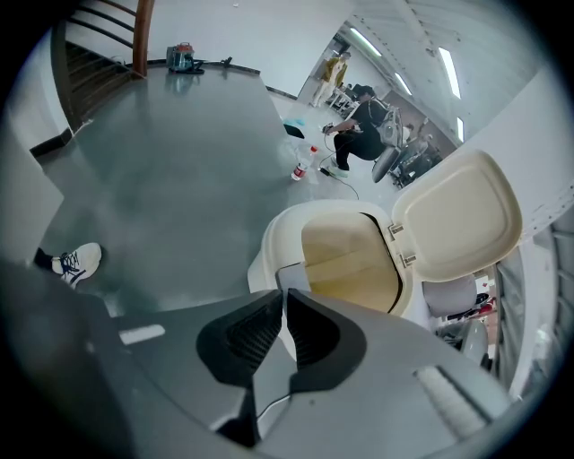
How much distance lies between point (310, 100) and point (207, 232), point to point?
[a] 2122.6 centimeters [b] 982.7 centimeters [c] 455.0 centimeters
[c]
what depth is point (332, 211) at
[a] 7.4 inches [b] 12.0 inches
[a]
